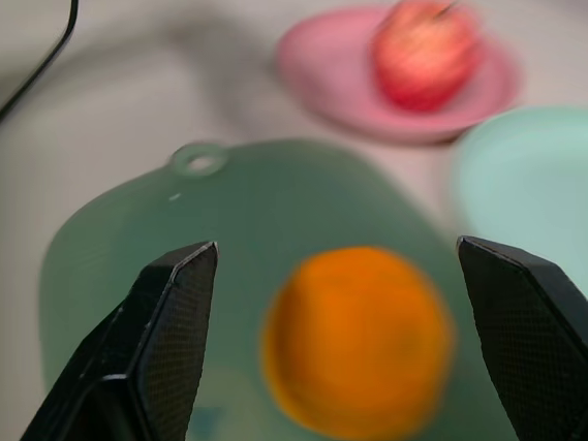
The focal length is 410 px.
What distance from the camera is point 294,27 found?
1.218 ft

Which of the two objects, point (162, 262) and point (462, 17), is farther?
point (462, 17)

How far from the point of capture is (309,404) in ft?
0.44

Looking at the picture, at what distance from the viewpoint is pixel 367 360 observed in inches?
5.20

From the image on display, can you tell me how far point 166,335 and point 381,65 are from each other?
0.26 meters

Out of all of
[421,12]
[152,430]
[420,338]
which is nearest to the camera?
[152,430]

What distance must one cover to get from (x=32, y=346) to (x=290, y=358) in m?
0.14

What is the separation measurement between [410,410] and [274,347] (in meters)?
0.05

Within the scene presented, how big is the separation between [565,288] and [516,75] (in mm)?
309

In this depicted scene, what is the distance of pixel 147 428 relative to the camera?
2.38 inches

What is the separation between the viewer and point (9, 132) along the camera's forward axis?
290 millimetres

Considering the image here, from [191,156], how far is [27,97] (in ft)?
0.51

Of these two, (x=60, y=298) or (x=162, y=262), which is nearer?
(x=162, y=262)

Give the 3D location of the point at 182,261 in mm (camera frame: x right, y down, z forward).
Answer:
(-22, 8, 80)

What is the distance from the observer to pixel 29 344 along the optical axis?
7.59 inches

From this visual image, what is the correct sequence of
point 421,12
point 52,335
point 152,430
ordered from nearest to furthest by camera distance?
point 152,430
point 52,335
point 421,12

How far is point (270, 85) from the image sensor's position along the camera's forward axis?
327 millimetres

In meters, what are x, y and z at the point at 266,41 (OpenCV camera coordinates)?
(-0.025, -0.163, 0.372)

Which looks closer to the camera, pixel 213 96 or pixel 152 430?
pixel 152 430

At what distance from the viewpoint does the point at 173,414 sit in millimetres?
68

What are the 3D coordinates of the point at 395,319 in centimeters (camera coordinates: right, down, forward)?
(3.5, 3.4, 14.0)

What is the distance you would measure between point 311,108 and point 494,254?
0.791 ft

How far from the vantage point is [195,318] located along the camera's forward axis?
0.268 ft
